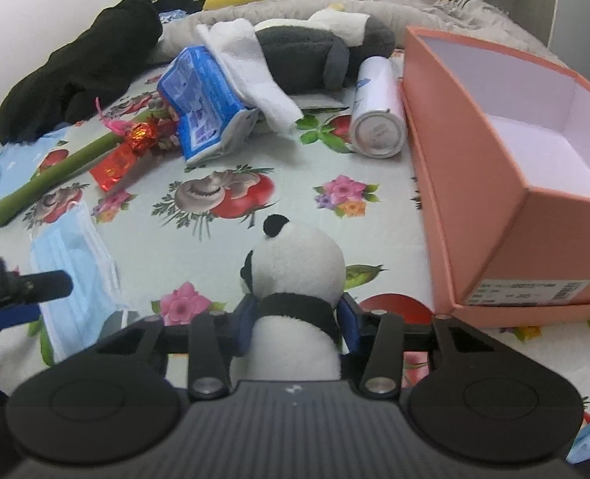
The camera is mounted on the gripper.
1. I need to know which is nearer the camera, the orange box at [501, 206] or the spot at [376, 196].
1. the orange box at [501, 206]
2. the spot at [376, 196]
1. the orange box at [501, 206]
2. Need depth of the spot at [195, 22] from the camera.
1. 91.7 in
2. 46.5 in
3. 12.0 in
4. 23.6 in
4. 23.6 in
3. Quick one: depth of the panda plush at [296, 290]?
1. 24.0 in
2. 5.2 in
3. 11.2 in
2. 5.2 in
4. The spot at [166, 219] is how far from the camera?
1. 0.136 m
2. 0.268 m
2. 0.268 m
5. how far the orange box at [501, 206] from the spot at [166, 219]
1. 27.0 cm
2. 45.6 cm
1. 27.0 cm
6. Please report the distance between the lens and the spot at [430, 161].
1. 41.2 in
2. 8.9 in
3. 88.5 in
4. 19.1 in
2. 8.9 in
